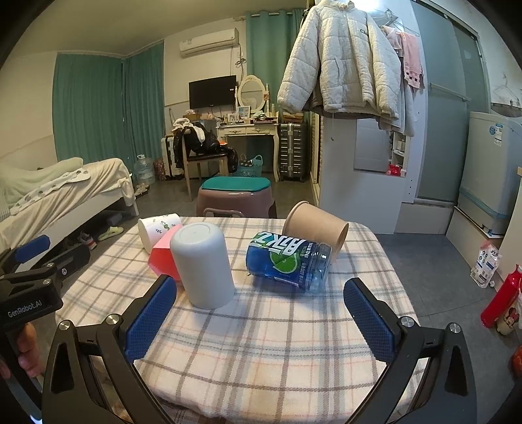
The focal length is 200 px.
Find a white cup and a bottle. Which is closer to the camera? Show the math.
White cup: at (153, 228), depth ≈ 33.7 cm
Bottle: at (299, 262), depth ≈ 24.3 cm
Comparison: 24.3 < 33.7
Answer: bottle
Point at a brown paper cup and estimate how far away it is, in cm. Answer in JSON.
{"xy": [307, 221], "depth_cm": 31.0}
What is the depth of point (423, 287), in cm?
81.0
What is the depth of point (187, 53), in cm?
212.4
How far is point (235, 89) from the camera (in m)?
2.309
